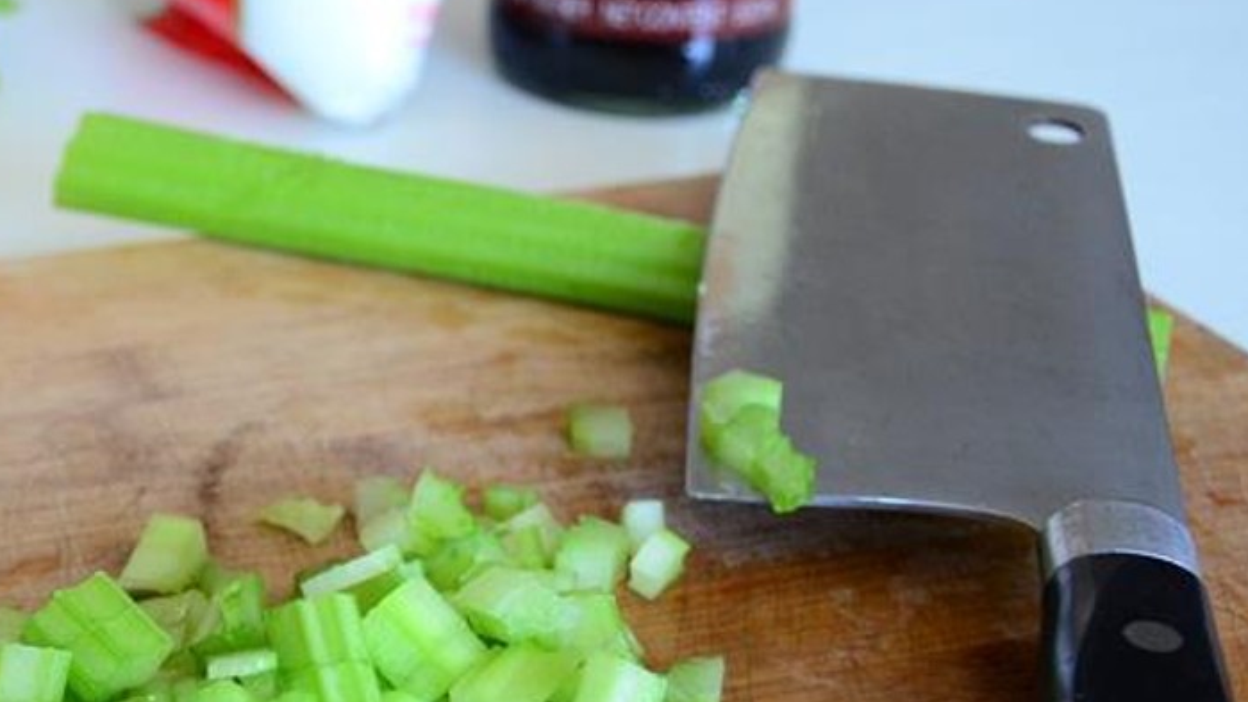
Looking at this photo, what's the depth of the cleaver knife at (1066, 442)? Answer in a sentence.

It's 839 millimeters away.

The celery stalk at (384, 215) is how far from the camera? Tell me briefly.

Close to 955 millimeters.

distance from camera to the spot at pixel (297, 229)? Answer in a sentence.

Its depth is about 960 millimeters.

Next: the spot at pixel (870, 347) or the spot at pixel (425, 133), which is closer to the camera? Tell me briefly.

Looks like the spot at pixel (870, 347).

Report the depth value at the spot at pixel (1022, 493). Answer in a sentence.

I'd say 826 millimeters.

In three-dimensional space, how far apart are the spot at pixel (1022, 493) and the cleaver knife at (1066, 442)? Tell me briefly.

Roughly 21 millimeters.

